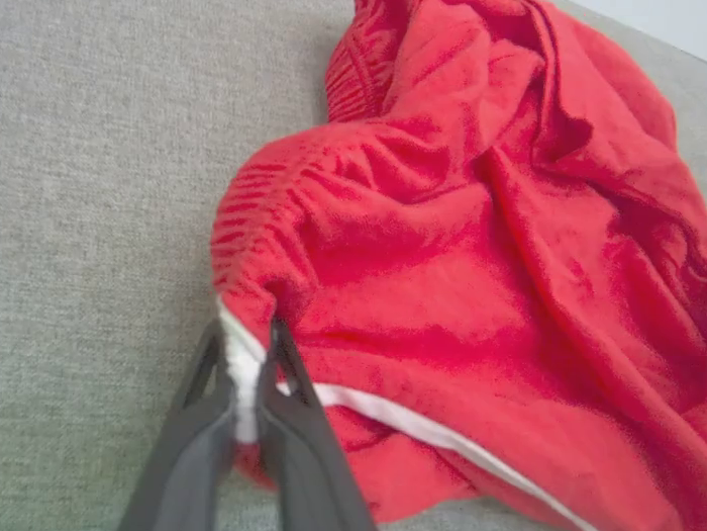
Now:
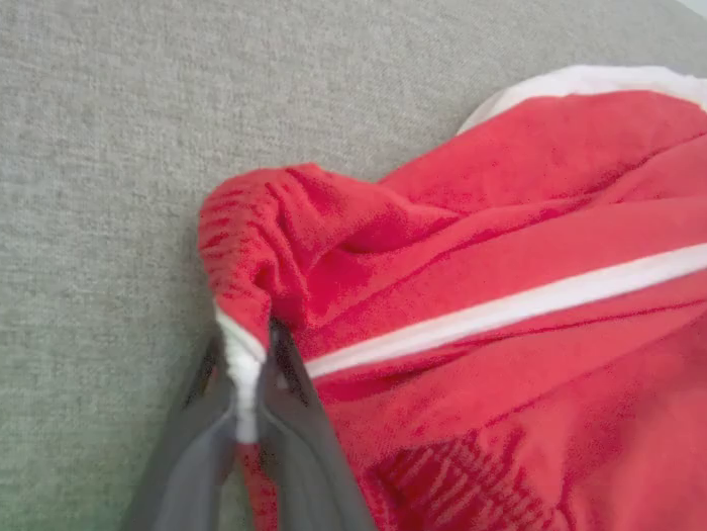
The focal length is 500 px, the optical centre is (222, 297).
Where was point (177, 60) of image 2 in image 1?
[187, 69]
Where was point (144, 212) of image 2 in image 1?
[162, 161]
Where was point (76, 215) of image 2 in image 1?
[116, 160]
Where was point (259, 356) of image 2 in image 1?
on the gripper
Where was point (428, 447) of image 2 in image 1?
[369, 323]
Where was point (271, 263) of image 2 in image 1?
moved
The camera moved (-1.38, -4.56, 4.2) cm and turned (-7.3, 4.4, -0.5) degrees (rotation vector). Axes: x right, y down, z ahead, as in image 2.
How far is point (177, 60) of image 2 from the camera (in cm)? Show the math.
Match in image 1: (187, 69)
Lens distortion: small
With the camera's turn undone = (187, 69) rotated by (7.3, -4.4, 0.5) degrees = (147, -16)
Parallax in y = -16 − 60 = -76 px
Pixels from centre = -16 − 297 = -313 px
Depth = (focal length × move down − pixels from centre × move ahead) / parallax = (500 × (-4.56) − (-313) × 4.2) / (-76) = (-2280 − (-1314.6)) / (-76) = -965.4 / (-76) = 12.7 cm
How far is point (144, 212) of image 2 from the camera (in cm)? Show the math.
Match in image 1: (162, 161)
Lens distortion: small
With the camera's turn undone = (162, 161) rotated by (7.3, -4.4, 0.5) degrees = (120, 87)
Parallax in y = 87 − 212 = -125 px
Pixels from centre = 87 − 297 = -210 px
Depth = (focal length × move down − pixels from centre × move ahead) / parallax = (500 × (-4.56) − (-210) × 4.2) / (-125) = (-2280 − (-882)) / (-125) = -1398 / (-125) = 11.2 cm
